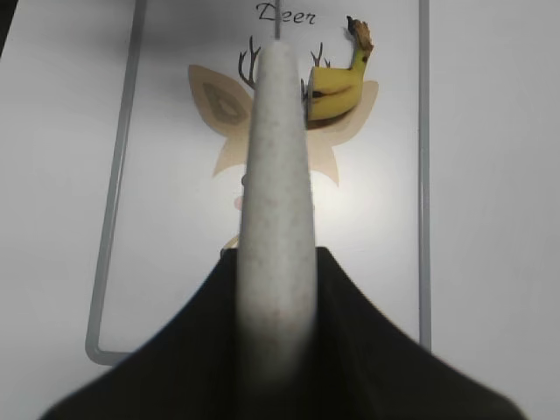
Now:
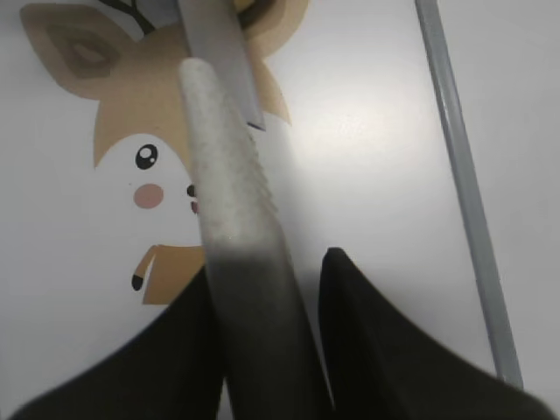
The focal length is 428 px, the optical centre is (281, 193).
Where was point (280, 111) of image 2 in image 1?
[334, 177]
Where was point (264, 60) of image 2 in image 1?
[332, 147]
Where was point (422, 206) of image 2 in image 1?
[398, 251]
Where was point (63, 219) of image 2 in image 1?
[183, 201]
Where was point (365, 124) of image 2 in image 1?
[379, 199]
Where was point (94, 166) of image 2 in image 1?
[213, 175]
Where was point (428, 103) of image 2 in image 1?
[413, 198]
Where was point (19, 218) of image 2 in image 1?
[152, 192]
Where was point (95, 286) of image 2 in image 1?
[195, 247]
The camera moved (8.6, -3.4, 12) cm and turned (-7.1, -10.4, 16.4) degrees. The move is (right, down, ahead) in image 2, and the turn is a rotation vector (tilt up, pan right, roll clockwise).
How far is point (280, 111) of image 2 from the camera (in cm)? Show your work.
Same point in image 1: (334, 177)
Lens distortion: small
With the camera's turn undone = (334, 177) rotated by (7.1, 10.4, -16.4) degrees = (401, 96)
Disparity in x = 401 − 280 = 121 px
Pixels from centre = 401 − 281 = 120 px
Depth = (focal length × move right − pixels from centre × move ahead) ÷ disparity = (428 × 8.6 − 120 × 12) ÷ 121 = (3680.8 − 1440) ÷ 121 = 2240.8 ÷ 121 = 18.5 cm
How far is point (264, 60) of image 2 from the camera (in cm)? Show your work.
Same point in image 1: (332, 147)
Lens distortion: small
With the camera's turn undone = (332, 147) rotated by (7.1, 10.4, -16.4) degrees = (390, 65)
Disparity in x = 390 − 264 = 126 px
Pixels from centre = 390 − 281 = 109 px
Depth = (focal length × move right − pixels from centre × move ahead) ÷ disparity = (428 × 8.6 − 109 × 12) ÷ 126 = (3680.8 − 1308) ÷ 126 = 2372.8 ÷ 126 = 18.8 cm
